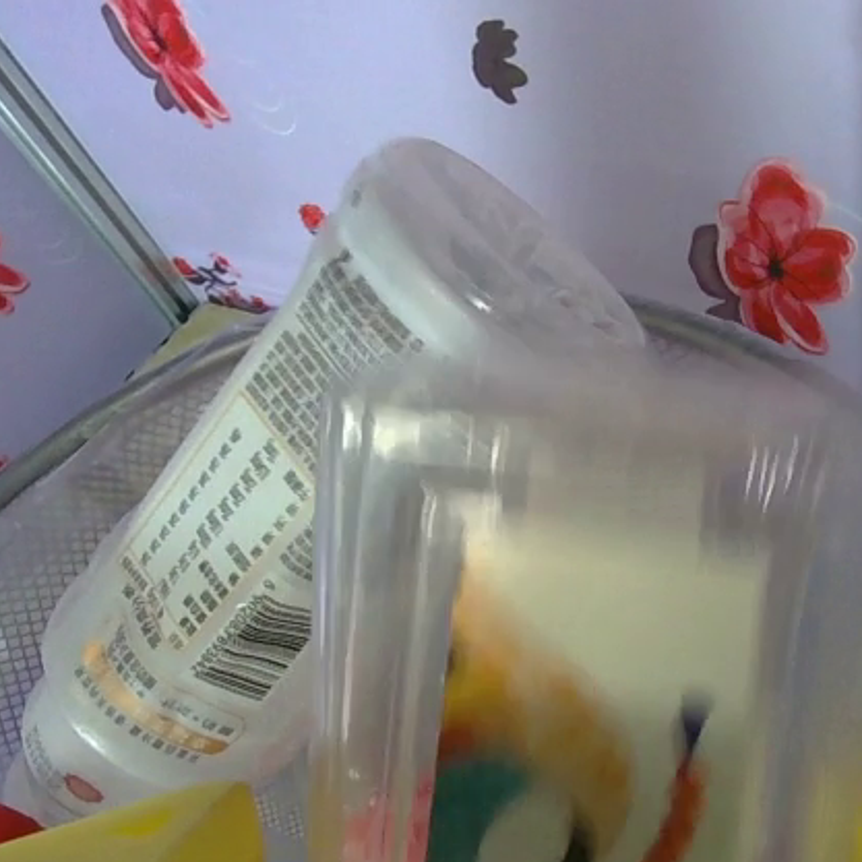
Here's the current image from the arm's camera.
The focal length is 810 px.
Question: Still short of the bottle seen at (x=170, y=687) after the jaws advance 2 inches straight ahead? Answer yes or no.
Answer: Yes.

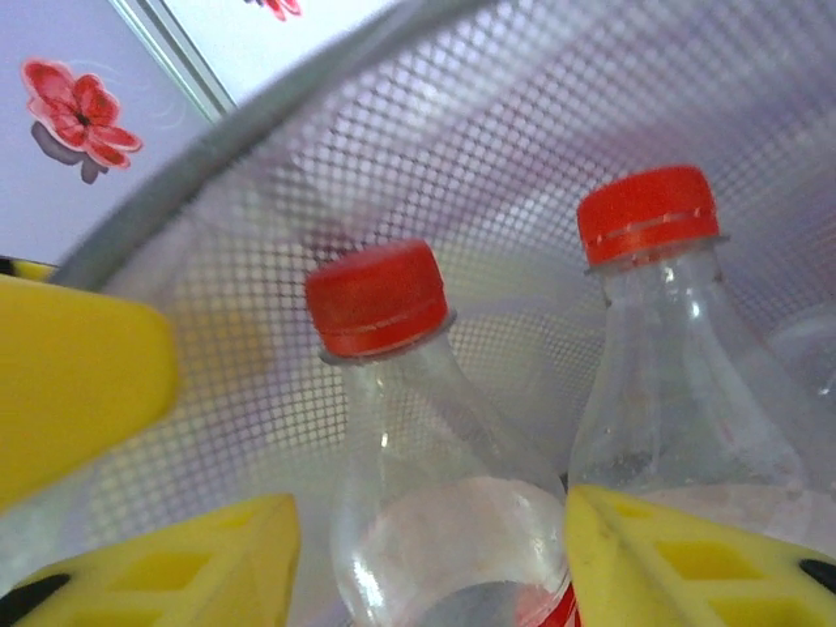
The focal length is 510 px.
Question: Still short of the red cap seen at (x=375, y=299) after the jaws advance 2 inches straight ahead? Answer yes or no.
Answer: No.

